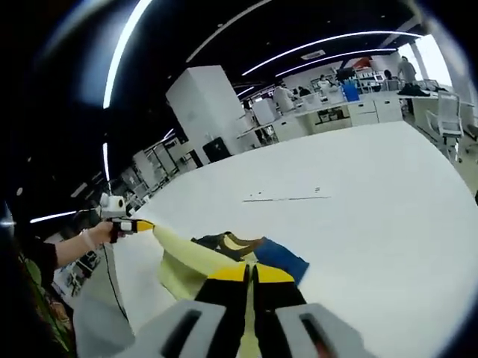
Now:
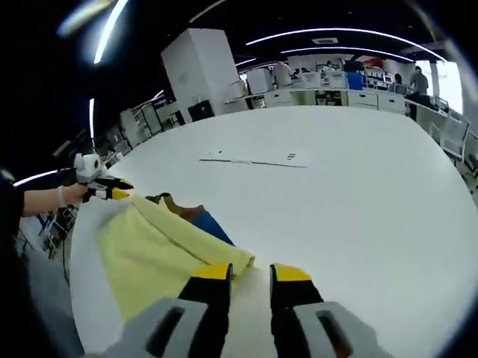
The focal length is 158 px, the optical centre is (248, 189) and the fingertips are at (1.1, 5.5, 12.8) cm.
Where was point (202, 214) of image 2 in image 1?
[267, 243]
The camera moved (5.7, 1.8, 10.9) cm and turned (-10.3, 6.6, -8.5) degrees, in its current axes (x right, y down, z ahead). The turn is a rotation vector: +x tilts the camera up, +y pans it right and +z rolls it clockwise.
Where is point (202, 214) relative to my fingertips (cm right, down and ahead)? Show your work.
Match in image 1: (267, 243)
Lens distortion: small
Corrected for the turn = (267, 243) rotated by (10.3, -6.6, 8.5) degrees = (243, 213)
Parallax in x = 243 - 202 = 41 px
Pixels from centre = 243 - 248 = -5 px
Depth = (focal length * move right - pixels from centre * move ahead) / parallax = (158 * 5.7 - (-5) * 10.9) / 41 = (900.6 - (-54.5)) / 41 = 955.1 / 41 = 23.3 cm
Right of the camera: about -7.1 cm
Down from the camera: about 3.8 cm
Offset = (right, down, depth) - fingertips = (-7.1, 3.8, 23.3) - (1.1, 5.5, 12.8) = (-8.2, -1.7, 10.5) cm
Is that point where the fingertips would close? no
